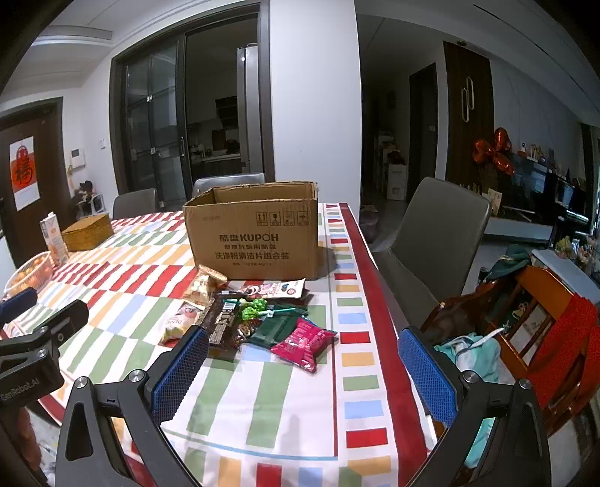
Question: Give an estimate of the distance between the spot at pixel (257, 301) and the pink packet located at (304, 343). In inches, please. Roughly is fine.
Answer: 4 in

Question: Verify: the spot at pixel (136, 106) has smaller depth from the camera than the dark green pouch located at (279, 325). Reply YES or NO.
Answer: NO

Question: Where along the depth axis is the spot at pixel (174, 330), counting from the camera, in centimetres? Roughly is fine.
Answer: 28 cm

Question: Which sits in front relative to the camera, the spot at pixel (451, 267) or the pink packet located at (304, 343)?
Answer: the pink packet located at (304, 343)

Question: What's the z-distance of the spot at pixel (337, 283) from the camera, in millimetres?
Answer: 405 mm

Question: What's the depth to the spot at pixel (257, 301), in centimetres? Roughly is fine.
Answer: 34 cm

